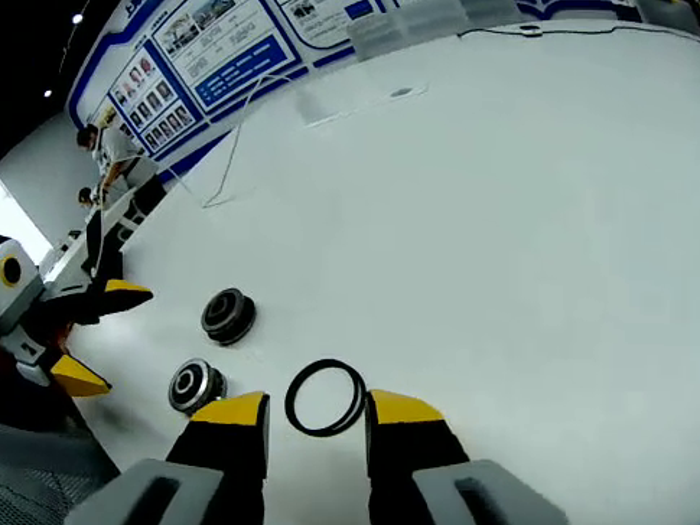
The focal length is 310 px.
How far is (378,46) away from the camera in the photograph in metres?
0.850

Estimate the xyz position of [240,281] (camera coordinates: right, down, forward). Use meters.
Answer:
(-0.097, 0.018, 0.260)

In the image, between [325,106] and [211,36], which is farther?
[211,36]

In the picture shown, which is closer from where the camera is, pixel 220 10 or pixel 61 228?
pixel 220 10

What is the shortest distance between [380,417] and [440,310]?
84mm

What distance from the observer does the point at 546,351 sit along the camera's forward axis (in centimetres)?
11.7

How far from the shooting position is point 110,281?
8.67 inches

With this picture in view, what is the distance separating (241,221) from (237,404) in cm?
30.0

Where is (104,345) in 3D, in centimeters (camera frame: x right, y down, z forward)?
(-31.9, 11.6, 29.7)

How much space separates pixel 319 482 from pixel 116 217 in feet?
7.281

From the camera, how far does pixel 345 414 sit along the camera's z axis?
136mm

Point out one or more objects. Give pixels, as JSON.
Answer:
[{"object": "loose black rubber ring", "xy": [325, 398]}]

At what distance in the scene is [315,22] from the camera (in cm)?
163.9

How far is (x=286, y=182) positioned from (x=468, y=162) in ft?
0.760

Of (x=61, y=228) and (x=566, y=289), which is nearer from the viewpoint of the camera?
(x=566, y=289)

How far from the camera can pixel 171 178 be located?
3105 mm

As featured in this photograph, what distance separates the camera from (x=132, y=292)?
0.712 ft

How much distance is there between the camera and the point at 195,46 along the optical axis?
6.094 ft
